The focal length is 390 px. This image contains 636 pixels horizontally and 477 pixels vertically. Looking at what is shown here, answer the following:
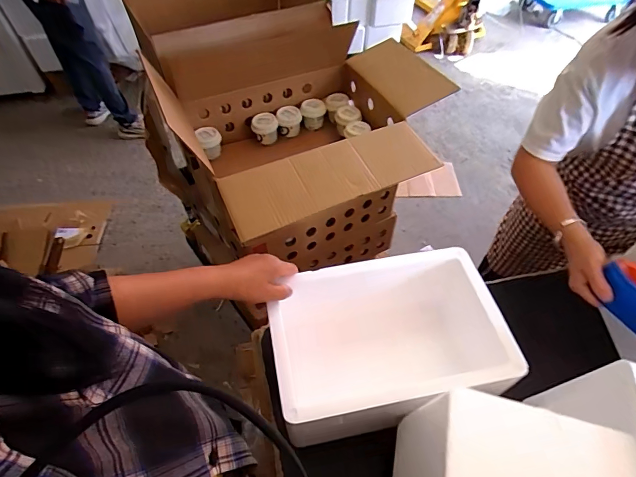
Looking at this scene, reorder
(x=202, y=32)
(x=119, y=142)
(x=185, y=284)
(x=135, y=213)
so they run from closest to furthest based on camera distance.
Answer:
1. (x=185, y=284)
2. (x=202, y=32)
3. (x=135, y=213)
4. (x=119, y=142)

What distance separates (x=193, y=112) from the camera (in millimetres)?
990

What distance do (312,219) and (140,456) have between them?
695mm

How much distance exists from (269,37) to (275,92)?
5.52 inches

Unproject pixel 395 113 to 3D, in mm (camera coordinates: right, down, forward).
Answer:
(199, -320, 1004)

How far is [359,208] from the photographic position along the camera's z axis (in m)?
1.003

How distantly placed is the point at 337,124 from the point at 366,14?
6.208 ft

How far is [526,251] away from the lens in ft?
3.762

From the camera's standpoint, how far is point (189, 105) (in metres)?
0.971

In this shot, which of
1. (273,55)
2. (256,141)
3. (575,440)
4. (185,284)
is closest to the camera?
(575,440)

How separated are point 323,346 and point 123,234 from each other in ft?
5.387

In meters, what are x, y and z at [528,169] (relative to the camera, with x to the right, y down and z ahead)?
(0.432, -0.142, 0.805)

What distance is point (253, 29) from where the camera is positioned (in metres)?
0.919

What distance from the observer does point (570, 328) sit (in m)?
0.785

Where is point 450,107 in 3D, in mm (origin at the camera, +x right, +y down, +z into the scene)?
(841, -827, 2486)

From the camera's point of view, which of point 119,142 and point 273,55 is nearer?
point 273,55

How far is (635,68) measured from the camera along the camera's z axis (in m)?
0.662

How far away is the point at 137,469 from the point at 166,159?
1161 millimetres

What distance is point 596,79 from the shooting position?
681 mm

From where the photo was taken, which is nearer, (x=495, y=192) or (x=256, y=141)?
(x=256, y=141)

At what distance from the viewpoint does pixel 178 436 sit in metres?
0.285

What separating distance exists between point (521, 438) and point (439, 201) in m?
1.849
